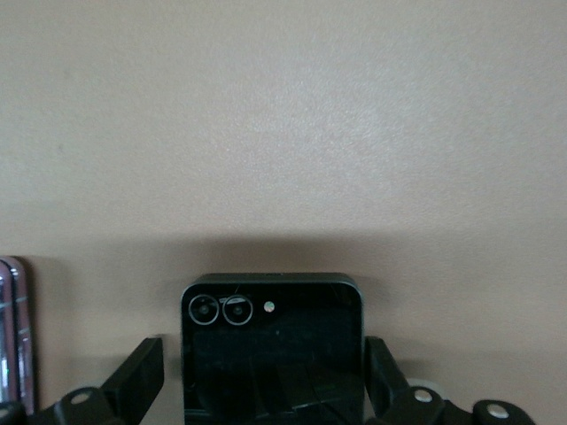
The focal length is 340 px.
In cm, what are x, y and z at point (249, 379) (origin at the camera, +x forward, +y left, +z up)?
(13.4, 1.4, -6.4)

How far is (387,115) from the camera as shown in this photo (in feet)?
0.463

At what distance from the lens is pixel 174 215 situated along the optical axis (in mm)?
147

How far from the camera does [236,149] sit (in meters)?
0.145

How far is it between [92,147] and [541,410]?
0.729ft

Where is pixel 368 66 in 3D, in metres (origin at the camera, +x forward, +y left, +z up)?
(0.140, -0.034, 0.061)

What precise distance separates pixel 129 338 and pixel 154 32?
0.133 meters

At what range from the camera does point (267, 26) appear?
141 millimetres

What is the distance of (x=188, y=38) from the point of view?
0.468 feet

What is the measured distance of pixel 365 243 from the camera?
0.144 m

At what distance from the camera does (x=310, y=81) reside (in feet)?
0.465

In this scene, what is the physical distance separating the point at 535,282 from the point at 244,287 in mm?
121

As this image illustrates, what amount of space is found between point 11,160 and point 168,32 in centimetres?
8.9

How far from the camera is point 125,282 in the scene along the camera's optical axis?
0.150 metres

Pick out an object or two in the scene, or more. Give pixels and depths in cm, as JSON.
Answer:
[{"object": "black phone", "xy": [273, 350], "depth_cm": 13.4}, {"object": "lilac phone", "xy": [13, 332], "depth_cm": 14.0}]
